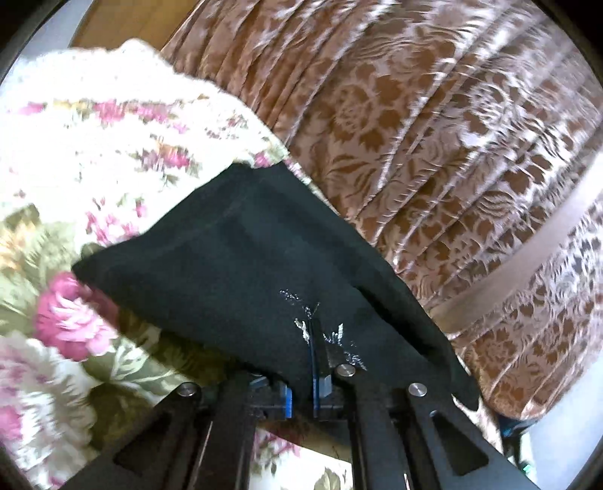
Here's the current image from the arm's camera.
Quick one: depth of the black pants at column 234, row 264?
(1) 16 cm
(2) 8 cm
1
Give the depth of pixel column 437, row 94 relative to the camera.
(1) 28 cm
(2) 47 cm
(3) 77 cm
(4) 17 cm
1
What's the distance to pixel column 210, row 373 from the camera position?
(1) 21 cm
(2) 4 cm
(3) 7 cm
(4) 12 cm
4
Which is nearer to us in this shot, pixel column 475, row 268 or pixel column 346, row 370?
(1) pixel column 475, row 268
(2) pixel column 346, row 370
2
